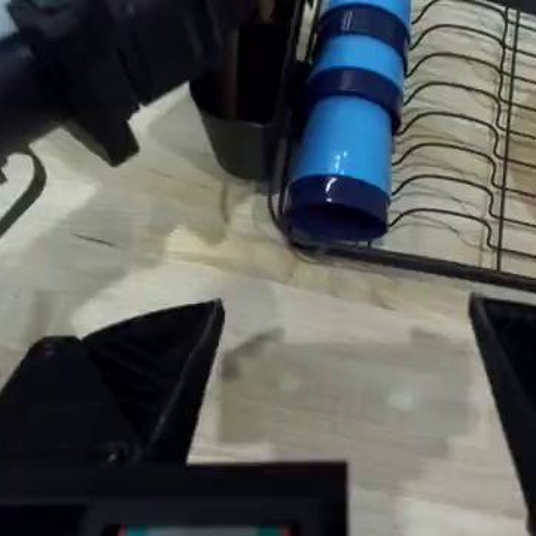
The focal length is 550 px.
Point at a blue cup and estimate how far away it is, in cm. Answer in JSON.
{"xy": [340, 186], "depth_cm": 35.5}
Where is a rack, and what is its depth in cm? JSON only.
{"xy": [486, 228], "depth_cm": 47.0}
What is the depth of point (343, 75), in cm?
37.6
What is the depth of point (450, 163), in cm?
47.8
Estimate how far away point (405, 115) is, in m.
0.479
